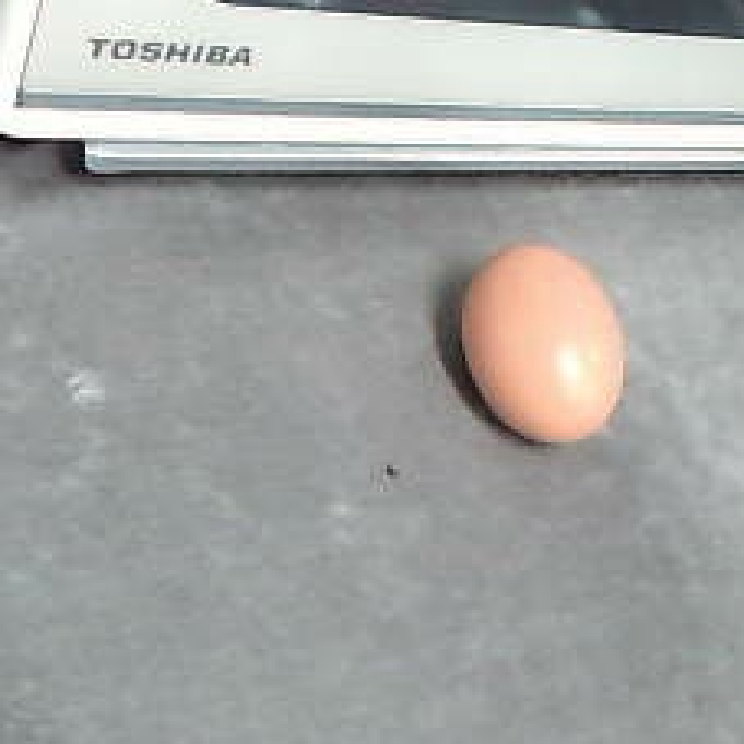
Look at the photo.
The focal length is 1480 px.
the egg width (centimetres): 4.4
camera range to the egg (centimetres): 40.1
